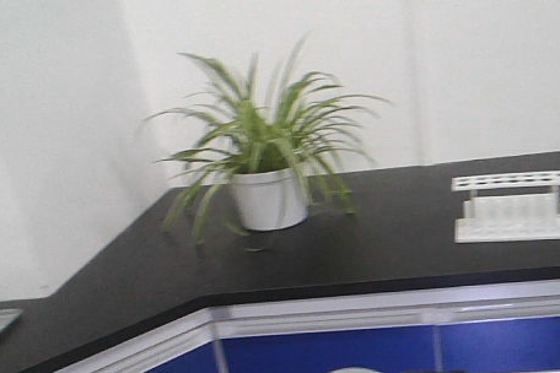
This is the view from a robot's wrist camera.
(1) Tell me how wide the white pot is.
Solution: About 0.14 m
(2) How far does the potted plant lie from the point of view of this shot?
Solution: About 1.22 m
